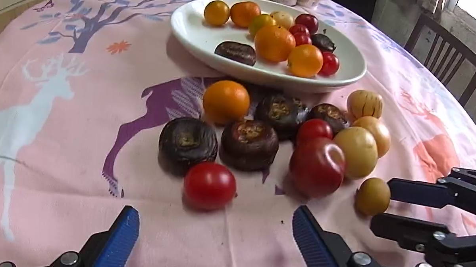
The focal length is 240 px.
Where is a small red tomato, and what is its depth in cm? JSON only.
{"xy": [209, 185], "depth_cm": 13.8}
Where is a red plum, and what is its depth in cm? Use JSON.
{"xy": [316, 166], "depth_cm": 14.0}
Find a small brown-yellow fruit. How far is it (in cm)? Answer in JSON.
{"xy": [372, 196], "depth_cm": 14.5}
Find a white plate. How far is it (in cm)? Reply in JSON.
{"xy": [195, 33], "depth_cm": 28.8}
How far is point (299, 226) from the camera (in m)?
0.110
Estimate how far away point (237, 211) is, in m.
0.152
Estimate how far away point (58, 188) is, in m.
0.144
